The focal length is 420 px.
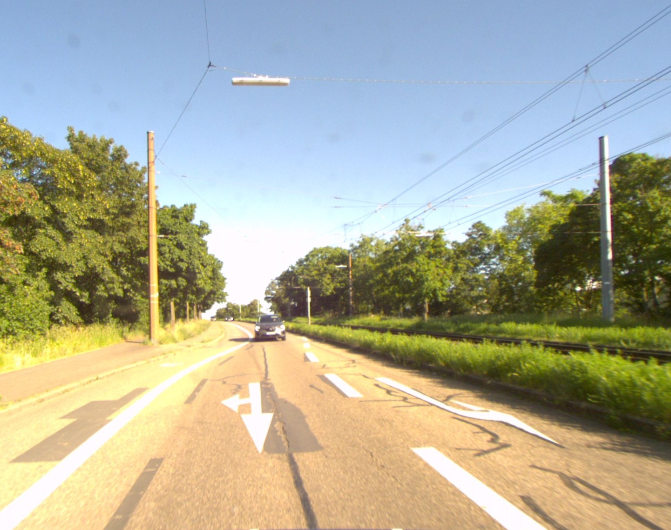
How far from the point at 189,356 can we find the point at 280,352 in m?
3.96

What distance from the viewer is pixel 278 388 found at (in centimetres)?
860

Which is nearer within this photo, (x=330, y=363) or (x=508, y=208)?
(x=330, y=363)

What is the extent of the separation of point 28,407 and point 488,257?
5917 cm

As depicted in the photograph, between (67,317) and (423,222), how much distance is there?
37734 millimetres

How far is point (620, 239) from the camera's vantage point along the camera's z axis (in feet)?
103

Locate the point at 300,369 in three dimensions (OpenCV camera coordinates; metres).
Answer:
(-1.02, 2.88, 11.40)

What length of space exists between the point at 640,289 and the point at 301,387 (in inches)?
1250

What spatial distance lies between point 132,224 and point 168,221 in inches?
90.1

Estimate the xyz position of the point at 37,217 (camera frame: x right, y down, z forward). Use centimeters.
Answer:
(-1385, -235, 1783)

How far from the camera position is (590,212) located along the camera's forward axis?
33.2 m

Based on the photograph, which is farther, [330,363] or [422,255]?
[422,255]

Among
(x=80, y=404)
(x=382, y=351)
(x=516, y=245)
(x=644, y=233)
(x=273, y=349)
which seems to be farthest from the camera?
(x=516, y=245)

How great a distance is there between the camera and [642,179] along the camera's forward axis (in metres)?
32.3

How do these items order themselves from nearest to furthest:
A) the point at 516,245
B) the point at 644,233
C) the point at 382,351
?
the point at 382,351 < the point at 644,233 < the point at 516,245

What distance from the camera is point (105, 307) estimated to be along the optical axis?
25.3m

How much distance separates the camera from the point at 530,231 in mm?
60268

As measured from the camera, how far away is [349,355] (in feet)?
49.4

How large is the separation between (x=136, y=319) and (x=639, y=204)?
1345 inches

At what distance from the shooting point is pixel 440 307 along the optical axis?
59040 mm

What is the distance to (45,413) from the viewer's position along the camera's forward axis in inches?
259

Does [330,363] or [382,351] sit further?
[382,351]

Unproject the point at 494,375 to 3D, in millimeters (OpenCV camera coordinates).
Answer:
(2930, 2159, 8643)
